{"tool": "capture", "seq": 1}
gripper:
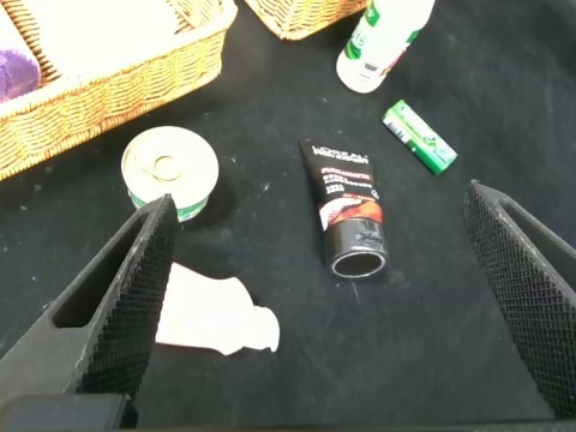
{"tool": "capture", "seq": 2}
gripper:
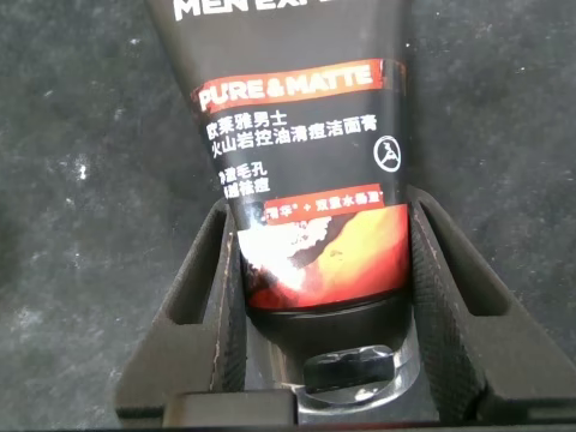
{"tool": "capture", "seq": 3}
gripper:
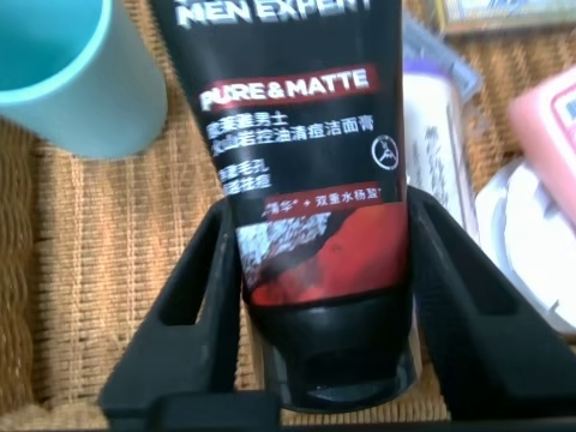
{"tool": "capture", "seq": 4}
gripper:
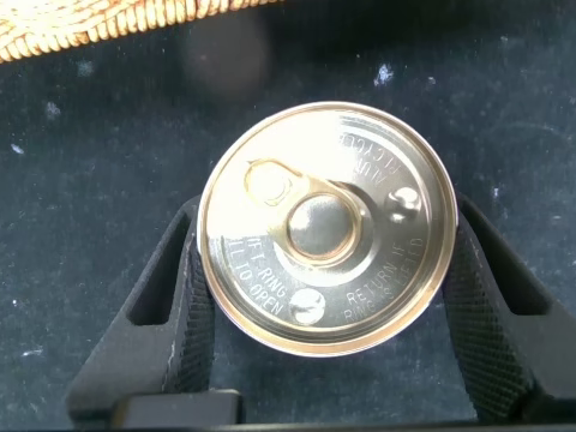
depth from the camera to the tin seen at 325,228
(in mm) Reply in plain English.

Roughly 98mm from the viewpoint.

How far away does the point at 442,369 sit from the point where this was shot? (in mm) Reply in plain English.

Roughly 149mm from the viewpoint.

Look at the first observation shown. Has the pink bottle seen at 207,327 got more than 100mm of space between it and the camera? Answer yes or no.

Yes.

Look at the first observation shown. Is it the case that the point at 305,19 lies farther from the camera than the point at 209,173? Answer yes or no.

Yes.

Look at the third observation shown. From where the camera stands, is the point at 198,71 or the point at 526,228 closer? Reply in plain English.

That would be the point at 198,71.

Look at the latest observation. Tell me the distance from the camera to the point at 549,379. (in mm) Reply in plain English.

It's about 67mm away.

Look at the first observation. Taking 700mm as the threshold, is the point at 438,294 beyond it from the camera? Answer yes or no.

No.

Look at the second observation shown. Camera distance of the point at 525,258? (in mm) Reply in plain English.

Around 139mm.

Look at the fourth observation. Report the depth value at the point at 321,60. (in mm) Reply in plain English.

Looks like 120mm.

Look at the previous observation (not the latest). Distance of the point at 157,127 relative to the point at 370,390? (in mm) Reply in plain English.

It's about 188mm.

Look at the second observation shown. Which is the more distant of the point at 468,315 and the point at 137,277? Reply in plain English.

My answer is the point at 137,277.

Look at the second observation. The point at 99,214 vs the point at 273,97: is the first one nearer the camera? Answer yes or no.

No.

